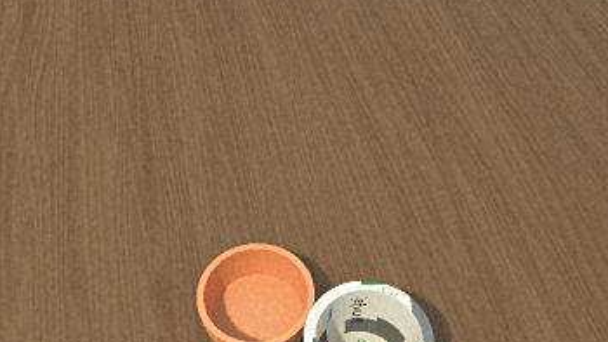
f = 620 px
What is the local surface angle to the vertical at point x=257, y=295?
Roughly 90°
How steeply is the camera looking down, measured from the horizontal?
Roughly 51°
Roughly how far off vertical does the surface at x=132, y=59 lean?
Roughly 90°
